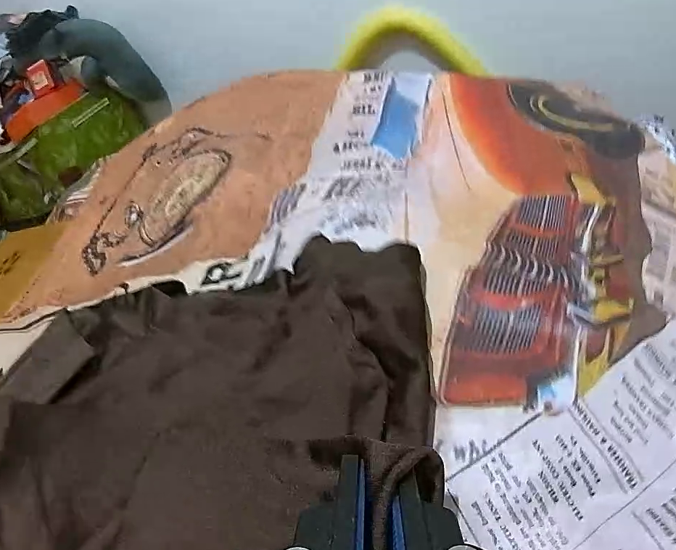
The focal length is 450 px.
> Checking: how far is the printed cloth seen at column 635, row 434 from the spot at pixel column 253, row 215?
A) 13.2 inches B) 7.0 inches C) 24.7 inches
A)
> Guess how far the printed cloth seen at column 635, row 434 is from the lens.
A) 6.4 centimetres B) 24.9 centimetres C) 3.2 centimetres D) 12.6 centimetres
D)
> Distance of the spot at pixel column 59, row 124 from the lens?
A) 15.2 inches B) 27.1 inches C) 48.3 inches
C)
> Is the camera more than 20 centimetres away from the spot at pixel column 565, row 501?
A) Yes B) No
B)
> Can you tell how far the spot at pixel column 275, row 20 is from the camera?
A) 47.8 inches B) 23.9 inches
A)
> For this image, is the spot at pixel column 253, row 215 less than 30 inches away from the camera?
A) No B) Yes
B)
